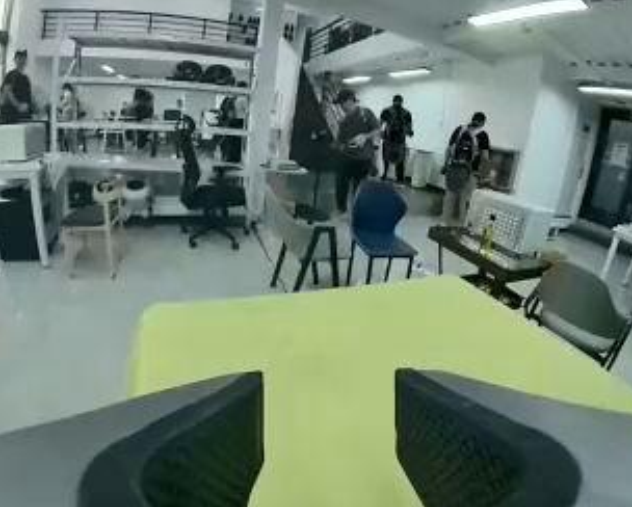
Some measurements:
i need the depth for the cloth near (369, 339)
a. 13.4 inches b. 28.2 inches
b
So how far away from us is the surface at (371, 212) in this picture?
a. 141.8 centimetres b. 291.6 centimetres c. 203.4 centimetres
b
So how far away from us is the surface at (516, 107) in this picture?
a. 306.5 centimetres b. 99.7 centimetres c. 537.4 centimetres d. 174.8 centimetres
c
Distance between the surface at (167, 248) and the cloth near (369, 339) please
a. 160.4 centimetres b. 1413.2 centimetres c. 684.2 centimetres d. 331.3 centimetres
d
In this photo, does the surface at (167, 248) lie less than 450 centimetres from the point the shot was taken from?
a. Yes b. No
a
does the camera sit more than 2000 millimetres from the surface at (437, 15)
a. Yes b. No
a
